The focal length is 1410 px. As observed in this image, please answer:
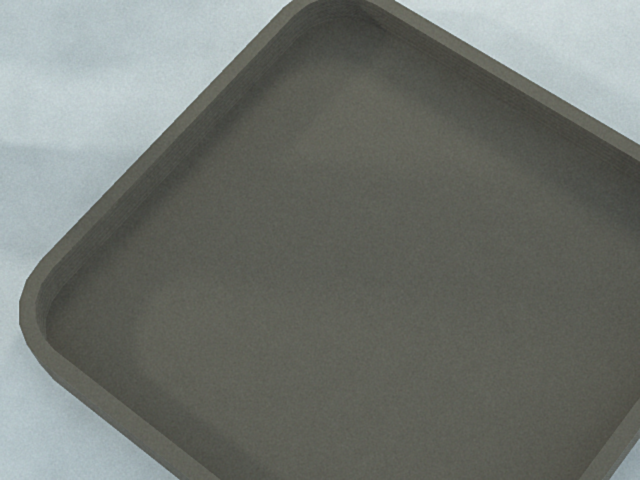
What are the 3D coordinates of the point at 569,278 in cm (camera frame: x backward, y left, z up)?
(-60.2, -10.6, -1.6)

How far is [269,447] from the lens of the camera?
22.77 inches

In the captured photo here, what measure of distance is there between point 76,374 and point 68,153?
0.123 m

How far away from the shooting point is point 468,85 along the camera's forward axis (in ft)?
2.138

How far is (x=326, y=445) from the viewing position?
0.577 m

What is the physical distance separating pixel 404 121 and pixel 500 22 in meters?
0.072

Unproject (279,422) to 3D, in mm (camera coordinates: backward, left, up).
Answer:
(-583, 17, -75)

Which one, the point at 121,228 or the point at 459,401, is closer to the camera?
the point at 459,401

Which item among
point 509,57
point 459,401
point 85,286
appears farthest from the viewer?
point 509,57

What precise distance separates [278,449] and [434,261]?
10.7 centimetres

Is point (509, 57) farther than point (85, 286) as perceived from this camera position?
Yes

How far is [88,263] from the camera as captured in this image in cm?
62.5

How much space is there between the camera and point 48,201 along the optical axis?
645 millimetres

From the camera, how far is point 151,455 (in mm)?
579

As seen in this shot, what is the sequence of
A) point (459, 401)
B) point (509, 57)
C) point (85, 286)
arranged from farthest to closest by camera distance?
point (509, 57) > point (85, 286) > point (459, 401)

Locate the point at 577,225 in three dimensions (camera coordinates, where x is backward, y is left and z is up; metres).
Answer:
(-0.613, -0.112, 0.006)

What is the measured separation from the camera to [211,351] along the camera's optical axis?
60.0 centimetres

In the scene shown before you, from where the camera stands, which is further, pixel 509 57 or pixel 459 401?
pixel 509 57

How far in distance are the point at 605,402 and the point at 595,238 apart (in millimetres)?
75

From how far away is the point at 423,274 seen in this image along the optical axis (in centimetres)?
60.9

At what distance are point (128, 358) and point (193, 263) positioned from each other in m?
0.051

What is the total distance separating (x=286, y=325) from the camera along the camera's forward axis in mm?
603

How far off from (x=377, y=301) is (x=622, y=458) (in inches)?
4.78
